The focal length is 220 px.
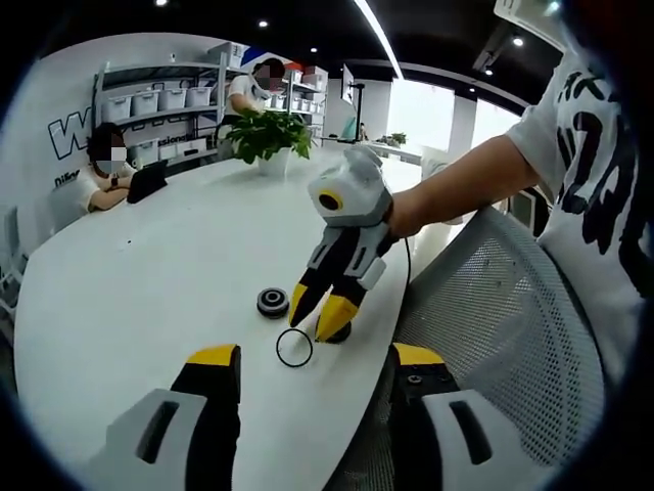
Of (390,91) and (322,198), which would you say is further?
(390,91)

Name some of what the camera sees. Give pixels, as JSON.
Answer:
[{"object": "loose black rubber ring", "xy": [294, 347]}]

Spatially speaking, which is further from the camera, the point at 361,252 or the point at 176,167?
the point at 176,167

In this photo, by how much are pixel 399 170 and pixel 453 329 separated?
124.2 cm

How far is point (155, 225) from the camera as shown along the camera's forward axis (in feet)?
1.50

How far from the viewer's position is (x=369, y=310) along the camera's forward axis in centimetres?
29.7

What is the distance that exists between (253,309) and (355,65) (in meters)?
6.06

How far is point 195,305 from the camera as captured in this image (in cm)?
26.9

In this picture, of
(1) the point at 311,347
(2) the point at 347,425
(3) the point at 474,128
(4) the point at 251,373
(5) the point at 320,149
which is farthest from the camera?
(3) the point at 474,128

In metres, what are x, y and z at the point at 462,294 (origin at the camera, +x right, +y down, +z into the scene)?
(0.176, 0.057, 0.231)

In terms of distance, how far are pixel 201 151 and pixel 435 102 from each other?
17.026 feet

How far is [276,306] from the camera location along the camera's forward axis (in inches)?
10.50

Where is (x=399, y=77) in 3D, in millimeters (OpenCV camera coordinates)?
(1862, -4252, 3864)

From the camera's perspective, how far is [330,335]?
196 millimetres

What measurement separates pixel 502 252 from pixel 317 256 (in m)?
0.23

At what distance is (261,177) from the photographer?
0.86 meters

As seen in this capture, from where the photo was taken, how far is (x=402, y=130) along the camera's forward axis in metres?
4.55

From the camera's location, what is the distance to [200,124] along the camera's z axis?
2.25 metres
